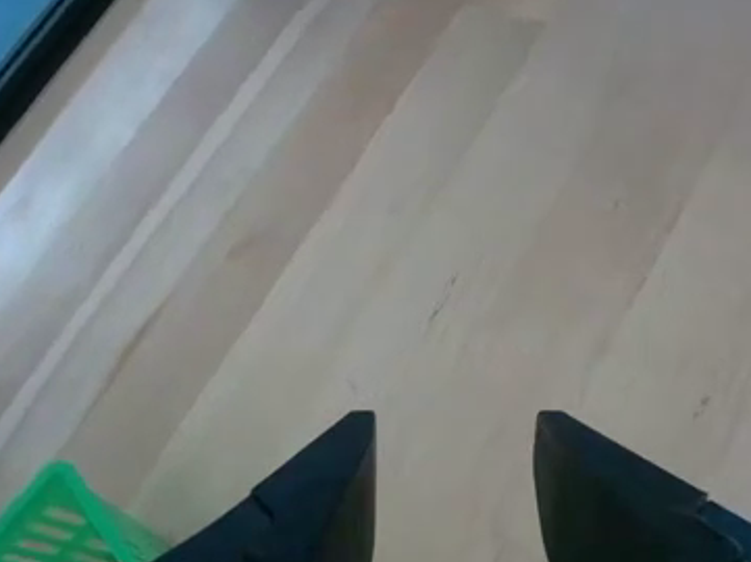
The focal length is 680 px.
Projected onto the approach axis, the distance from the fingertips to the green basket located at (63, 533) comes to 10 centimetres.
The side offset from the fingertips to the green basket located at (63, 533) works out to 13 centimetres left.
